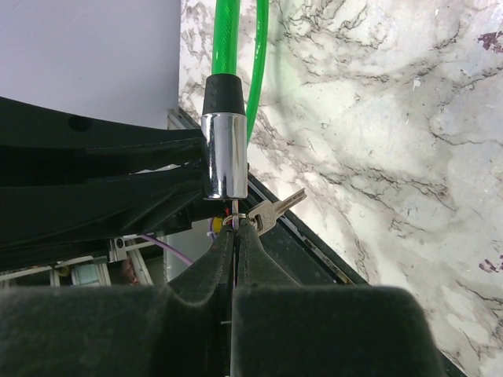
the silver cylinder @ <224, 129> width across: 1.9 cm
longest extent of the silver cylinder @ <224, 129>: 3.9 cm
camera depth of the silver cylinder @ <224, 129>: 13.7 cm
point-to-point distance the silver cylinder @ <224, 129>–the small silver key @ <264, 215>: 5.0 cm
